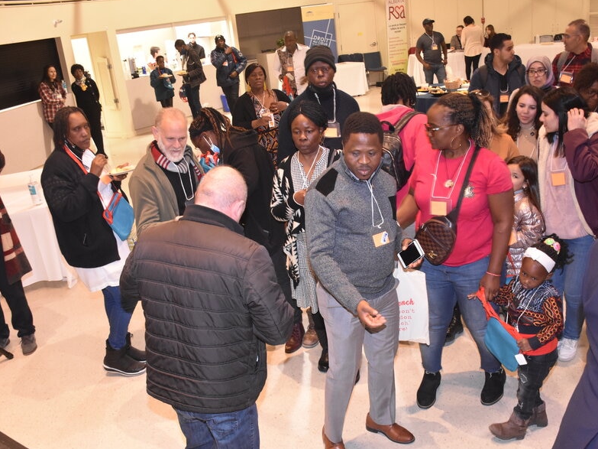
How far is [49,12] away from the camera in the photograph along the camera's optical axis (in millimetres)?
11259

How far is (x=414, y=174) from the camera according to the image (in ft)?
10.0

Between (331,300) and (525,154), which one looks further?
(525,154)

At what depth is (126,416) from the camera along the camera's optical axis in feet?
11.5

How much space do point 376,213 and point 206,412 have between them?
1.05 m

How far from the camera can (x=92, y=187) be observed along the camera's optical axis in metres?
3.40

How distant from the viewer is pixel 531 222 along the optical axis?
125 inches

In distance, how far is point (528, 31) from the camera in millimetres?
16681

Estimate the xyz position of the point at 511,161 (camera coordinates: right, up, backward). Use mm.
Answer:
(1162, 347, -3262)

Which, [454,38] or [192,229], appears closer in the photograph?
[192,229]

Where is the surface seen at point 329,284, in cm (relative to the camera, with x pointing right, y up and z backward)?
(12, -24, -241)

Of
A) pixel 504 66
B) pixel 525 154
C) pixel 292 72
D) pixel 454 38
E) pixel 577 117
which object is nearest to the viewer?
pixel 577 117

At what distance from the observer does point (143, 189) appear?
10.3 feet

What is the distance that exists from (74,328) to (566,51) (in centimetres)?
492

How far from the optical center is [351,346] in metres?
2.66

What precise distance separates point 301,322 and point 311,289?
0.88m

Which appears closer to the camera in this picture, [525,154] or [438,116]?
[438,116]

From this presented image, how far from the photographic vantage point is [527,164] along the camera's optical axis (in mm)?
3214

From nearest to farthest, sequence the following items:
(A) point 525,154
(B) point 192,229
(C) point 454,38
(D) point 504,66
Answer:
1. (B) point 192,229
2. (A) point 525,154
3. (D) point 504,66
4. (C) point 454,38

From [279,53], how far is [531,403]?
693cm

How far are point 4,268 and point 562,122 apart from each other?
12.2 ft

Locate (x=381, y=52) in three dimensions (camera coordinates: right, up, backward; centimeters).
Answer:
(225, 468, -1632)

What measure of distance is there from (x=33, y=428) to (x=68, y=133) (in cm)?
172
